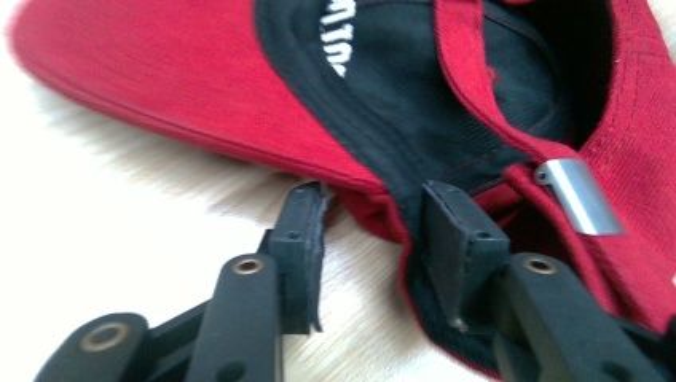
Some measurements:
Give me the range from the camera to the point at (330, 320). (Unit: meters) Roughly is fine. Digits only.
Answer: 0.10
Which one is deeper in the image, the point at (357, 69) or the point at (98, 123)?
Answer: point at (357, 69)
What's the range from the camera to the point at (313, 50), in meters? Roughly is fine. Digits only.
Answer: 0.12
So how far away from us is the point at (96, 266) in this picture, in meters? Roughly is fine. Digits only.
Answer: 0.09
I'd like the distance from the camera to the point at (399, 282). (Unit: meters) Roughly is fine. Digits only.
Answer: 0.10
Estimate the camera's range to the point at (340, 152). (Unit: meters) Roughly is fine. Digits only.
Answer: 0.10
